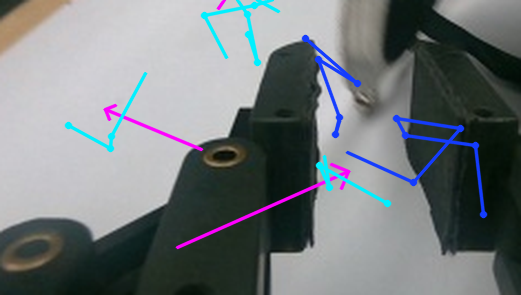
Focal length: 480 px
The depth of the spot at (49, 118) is 27.2 cm.
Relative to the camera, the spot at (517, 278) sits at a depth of 7.4 cm.
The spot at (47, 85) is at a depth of 29.4 cm.
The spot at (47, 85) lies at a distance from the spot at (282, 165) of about 24.7 cm.
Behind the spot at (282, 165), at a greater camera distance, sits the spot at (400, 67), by 11.9 cm.
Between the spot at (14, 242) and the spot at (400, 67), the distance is 17.0 cm.
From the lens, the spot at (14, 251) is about 6.7 cm away.
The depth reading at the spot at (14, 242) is 6.8 cm.
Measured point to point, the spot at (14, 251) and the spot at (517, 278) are 7.2 cm apart.
